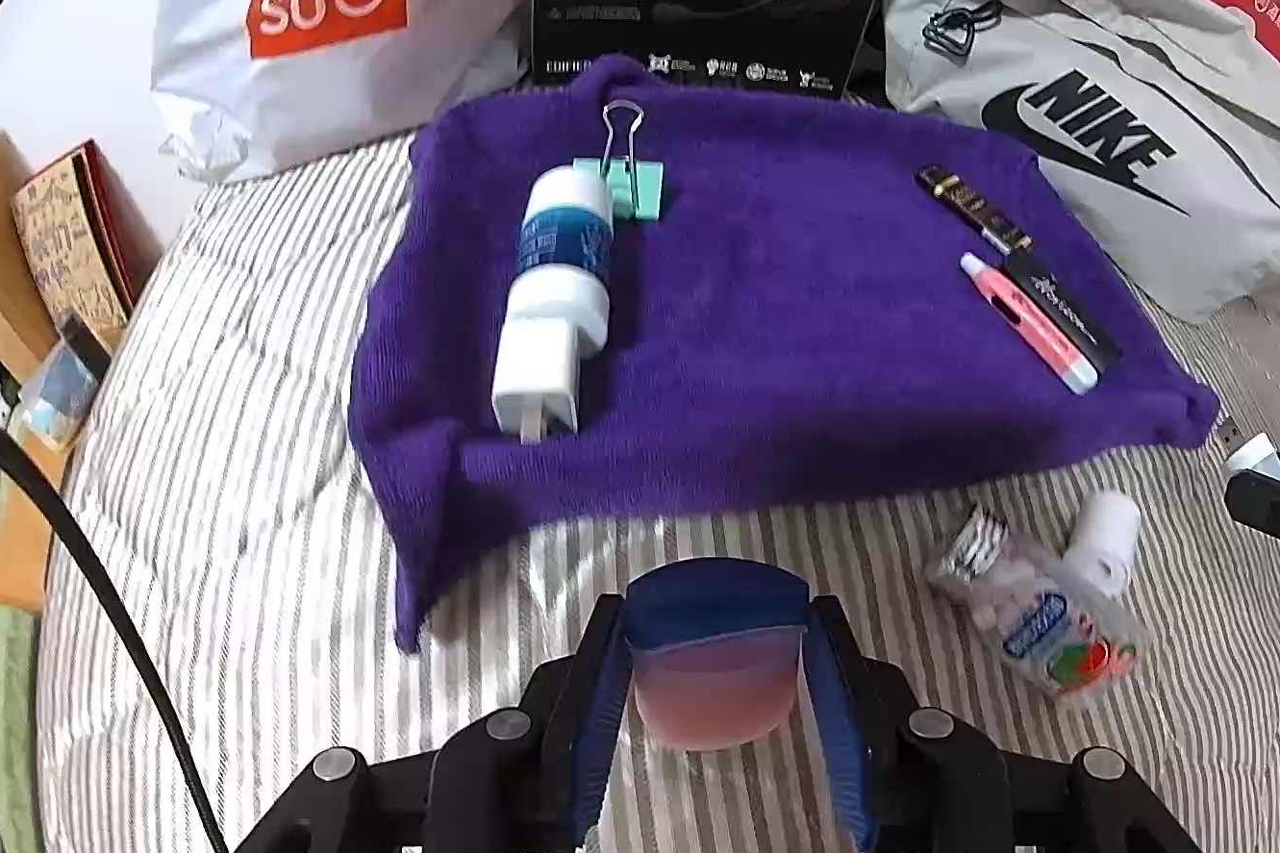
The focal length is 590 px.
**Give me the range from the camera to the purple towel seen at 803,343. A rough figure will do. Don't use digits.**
twenty-three centimetres

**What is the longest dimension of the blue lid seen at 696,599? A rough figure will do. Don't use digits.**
four centimetres

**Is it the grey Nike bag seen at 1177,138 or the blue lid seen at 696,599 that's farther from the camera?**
the grey Nike bag

